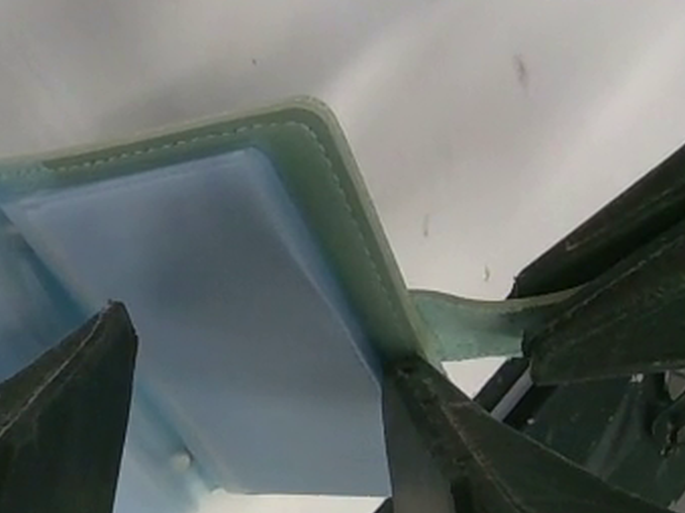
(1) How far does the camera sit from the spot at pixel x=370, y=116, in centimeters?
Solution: 22.2 centimeters
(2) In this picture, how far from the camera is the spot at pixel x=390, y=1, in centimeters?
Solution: 21.9 centimeters
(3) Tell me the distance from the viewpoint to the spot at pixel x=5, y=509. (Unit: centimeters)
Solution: 8.1 centimeters
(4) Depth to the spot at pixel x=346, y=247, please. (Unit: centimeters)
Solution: 12.9 centimeters
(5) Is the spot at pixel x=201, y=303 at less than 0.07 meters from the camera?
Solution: no
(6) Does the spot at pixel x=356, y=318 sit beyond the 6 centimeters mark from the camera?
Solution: yes
